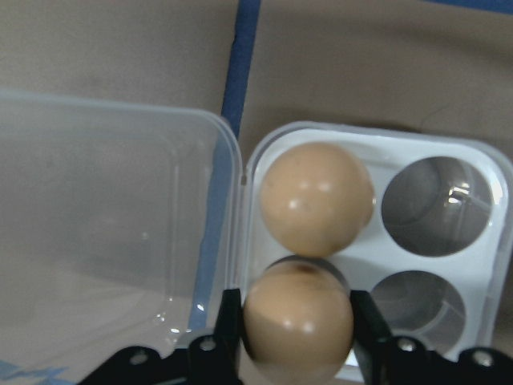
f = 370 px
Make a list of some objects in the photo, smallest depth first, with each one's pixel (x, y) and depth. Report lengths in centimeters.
- white egg tray: [433, 253]; 16.1 cm
- clear plastic container: [122, 224]; 19.0 cm

